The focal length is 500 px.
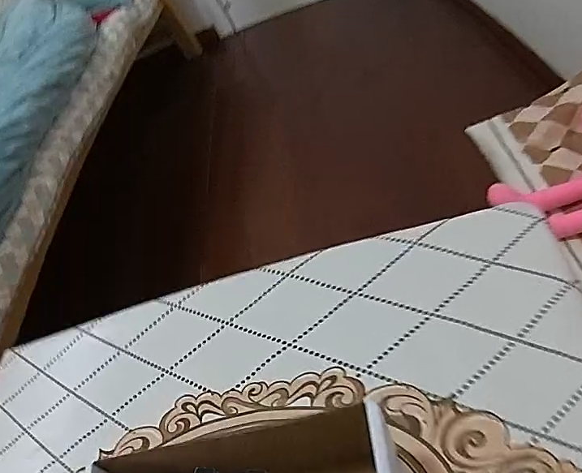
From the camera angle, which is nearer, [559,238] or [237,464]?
[237,464]

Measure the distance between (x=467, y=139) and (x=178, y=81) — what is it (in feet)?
4.396

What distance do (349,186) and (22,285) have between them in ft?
2.484

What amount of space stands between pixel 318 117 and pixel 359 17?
2.422 feet

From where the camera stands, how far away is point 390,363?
325 millimetres

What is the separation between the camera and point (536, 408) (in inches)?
10.51

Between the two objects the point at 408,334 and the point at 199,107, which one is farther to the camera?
the point at 199,107

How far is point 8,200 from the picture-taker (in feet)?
2.414

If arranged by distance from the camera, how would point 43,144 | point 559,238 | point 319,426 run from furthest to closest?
1. point 43,144
2. point 559,238
3. point 319,426

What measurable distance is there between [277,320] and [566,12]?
3.282 ft

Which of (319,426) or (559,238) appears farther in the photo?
(559,238)

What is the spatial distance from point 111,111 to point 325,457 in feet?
7.131

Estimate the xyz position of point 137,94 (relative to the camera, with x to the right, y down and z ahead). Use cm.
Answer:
(-66.7, -67.3, 215.3)

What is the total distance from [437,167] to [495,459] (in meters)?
0.951

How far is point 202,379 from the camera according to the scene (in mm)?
371

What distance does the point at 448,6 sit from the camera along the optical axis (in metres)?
1.741

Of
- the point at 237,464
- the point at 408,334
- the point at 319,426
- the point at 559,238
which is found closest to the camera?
the point at 319,426

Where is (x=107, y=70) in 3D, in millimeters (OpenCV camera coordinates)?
(-458, -460, 1212)

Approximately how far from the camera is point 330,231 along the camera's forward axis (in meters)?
1.105

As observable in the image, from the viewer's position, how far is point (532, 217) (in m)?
0.369

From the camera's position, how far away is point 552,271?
1.078 ft

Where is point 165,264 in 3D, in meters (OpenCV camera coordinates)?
(-0.315, 0.065, 1.233)

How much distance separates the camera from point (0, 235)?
0.693 meters
